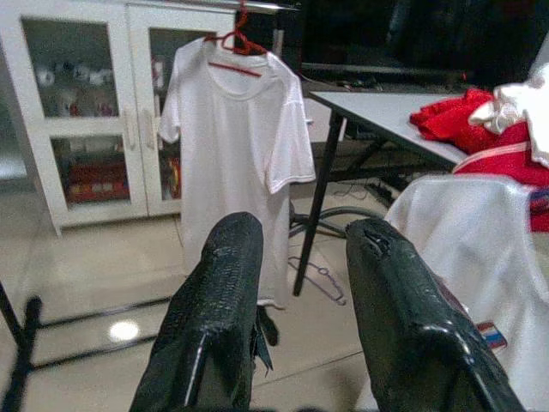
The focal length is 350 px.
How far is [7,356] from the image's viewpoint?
92.1cm

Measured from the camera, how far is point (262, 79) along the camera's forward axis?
30.68 inches

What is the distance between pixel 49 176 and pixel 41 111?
0.23 meters

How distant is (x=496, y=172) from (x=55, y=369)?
108.5cm

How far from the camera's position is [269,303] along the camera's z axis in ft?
3.63

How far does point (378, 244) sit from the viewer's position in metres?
0.08

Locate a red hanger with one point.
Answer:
[233, 41]

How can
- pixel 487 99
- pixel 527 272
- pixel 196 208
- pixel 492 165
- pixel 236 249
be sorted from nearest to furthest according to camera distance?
pixel 236 249
pixel 527 272
pixel 492 165
pixel 487 99
pixel 196 208

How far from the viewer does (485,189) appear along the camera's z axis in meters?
0.33

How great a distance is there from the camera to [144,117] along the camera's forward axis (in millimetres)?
1256

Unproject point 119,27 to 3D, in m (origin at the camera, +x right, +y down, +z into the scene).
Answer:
(-0.511, -0.574, 1.106)

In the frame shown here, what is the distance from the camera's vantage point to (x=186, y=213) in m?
1.03

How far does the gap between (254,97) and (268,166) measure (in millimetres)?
161

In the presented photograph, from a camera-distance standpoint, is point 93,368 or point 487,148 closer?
point 487,148

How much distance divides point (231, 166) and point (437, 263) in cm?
64.5

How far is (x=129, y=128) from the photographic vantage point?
1.25 m

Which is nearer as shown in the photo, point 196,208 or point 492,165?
point 492,165

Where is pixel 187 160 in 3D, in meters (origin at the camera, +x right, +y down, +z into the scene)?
(-0.249, -0.126, 0.946)
